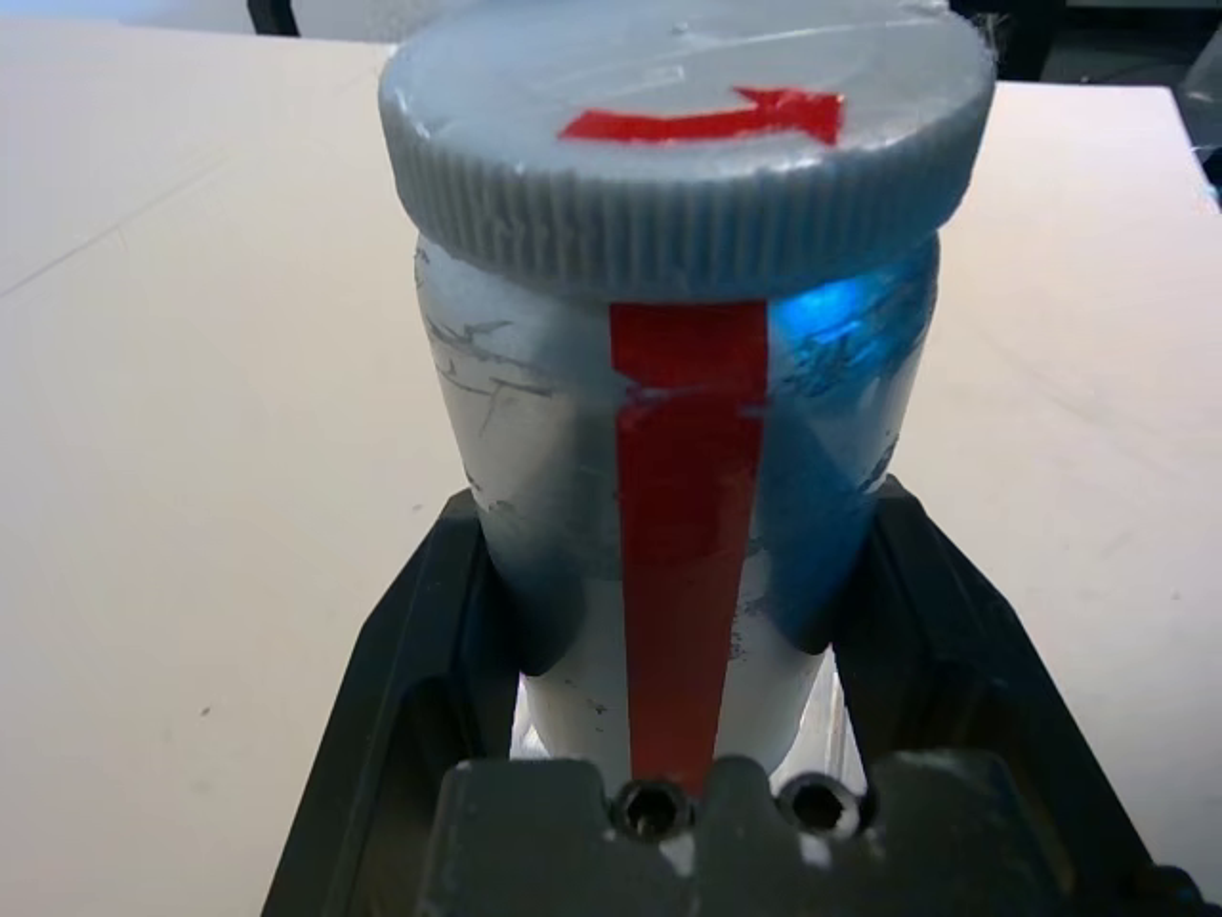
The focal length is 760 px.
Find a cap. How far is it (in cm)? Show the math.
Position in the image: (688, 136)
Opposite edges: (390, 150), (974, 150)
Apparent span = 974 - 390 = 584 px
Physical span ≈ 4.5 cm
Distance = focal length * physical span / apparent span = 760 * 4.5 / 584 = 5.9 cm
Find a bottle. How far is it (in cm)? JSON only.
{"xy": [680, 381], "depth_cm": 6.0}
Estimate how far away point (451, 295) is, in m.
0.065
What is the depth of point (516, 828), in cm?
5.9
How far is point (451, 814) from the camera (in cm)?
6.1
